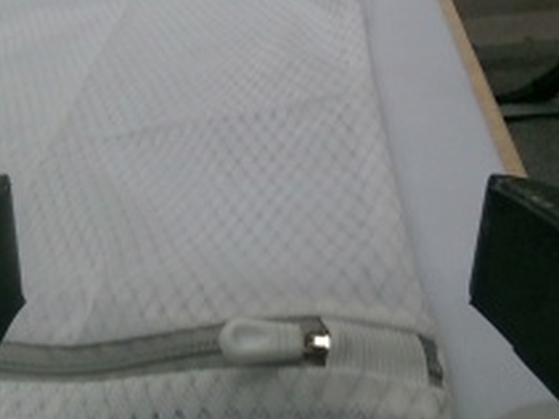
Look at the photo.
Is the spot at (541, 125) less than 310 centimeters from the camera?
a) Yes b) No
a
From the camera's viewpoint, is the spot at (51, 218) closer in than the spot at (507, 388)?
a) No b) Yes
a
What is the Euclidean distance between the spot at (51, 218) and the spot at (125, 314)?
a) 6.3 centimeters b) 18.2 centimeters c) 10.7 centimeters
a
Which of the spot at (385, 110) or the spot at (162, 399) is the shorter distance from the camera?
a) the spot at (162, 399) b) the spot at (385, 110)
a
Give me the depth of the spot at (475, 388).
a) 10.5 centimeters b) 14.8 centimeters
b
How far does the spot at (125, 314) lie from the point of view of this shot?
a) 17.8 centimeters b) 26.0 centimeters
a
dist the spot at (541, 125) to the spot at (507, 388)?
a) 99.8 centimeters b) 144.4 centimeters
b
